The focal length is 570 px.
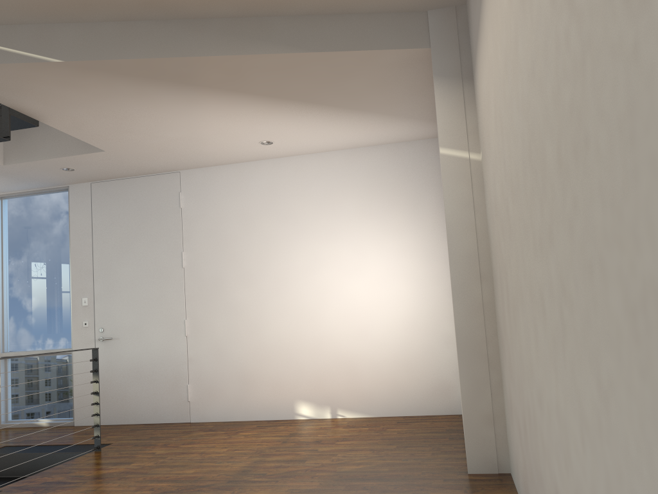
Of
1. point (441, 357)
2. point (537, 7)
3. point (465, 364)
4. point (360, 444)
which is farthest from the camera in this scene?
point (441, 357)

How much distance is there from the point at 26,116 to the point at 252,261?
1990 mm

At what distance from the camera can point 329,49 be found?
3.00 meters

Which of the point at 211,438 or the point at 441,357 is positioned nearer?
the point at 211,438

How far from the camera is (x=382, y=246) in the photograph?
4.64m

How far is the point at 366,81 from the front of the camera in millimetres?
3408

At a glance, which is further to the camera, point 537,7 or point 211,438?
point 211,438

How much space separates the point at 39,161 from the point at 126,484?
2.77 m

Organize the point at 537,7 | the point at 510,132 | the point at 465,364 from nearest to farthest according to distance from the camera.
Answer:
1. the point at 537,7
2. the point at 510,132
3. the point at 465,364

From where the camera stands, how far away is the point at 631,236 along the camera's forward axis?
0.67 m

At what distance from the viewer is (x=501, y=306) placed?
2.49 m

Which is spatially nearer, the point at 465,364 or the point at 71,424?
the point at 465,364

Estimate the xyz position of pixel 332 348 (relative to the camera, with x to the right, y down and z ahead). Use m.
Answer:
(0.03, 0.71, 4.66)

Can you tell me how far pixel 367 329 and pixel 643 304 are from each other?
3.99 m

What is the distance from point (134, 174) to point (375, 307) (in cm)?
246

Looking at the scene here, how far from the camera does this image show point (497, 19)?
176 cm

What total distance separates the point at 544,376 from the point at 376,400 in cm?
323

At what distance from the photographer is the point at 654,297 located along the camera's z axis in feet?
2.01

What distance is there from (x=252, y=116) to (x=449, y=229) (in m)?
1.69

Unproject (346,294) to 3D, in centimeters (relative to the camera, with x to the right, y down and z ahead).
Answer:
(14, 26, 467)

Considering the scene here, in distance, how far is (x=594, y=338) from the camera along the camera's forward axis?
0.89m

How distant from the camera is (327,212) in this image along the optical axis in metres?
4.76

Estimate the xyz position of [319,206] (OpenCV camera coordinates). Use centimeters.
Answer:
(-8, -46, 478)
